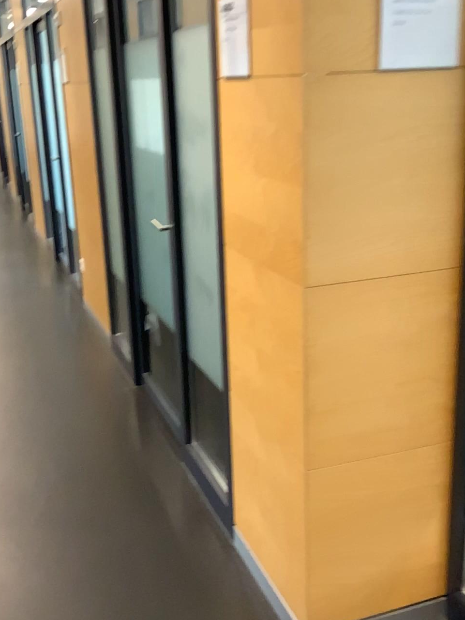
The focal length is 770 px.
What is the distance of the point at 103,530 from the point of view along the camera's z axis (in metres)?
2.79

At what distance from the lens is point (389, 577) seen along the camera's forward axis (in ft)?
7.24

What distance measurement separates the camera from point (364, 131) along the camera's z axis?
1.80 m

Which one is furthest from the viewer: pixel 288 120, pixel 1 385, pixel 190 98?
pixel 1 385

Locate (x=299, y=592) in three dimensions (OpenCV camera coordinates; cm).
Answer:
(19, 81, 223)

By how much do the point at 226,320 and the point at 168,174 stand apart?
0.86m

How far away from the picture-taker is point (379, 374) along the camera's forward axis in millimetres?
2001

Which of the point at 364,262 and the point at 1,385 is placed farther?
the point at 1,385

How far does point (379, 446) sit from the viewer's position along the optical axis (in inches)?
81.3

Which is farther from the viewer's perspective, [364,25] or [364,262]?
[364,262]

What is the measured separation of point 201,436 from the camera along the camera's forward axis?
325 cm

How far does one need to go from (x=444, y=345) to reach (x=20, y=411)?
2.40m

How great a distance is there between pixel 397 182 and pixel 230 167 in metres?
0.63

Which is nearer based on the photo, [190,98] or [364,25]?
[364,25]

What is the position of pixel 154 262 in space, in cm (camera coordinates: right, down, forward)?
(-38, -23, 369)

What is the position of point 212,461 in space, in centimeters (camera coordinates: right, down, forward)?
(-8, 61, 312)

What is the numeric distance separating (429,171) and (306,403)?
0.67 metres

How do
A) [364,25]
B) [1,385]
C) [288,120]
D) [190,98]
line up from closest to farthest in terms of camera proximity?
[364,25] → [288,120] → [190,98] → [1,385]

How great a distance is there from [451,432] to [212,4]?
4.62ft

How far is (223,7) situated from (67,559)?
184cm

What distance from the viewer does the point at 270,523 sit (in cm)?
237

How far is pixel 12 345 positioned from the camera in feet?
15.3

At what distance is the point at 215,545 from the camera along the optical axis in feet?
8.80
